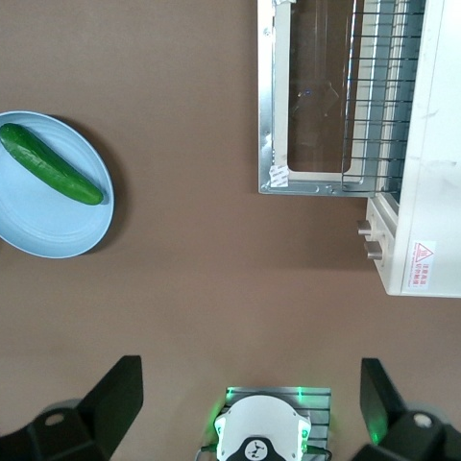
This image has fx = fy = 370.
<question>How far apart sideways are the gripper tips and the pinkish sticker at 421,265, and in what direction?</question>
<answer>14.9 centimetres right</answer>
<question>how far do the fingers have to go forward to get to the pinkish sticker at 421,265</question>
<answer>21.9 centimetres</answer>
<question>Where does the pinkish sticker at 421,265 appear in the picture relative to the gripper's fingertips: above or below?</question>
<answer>above</answer>
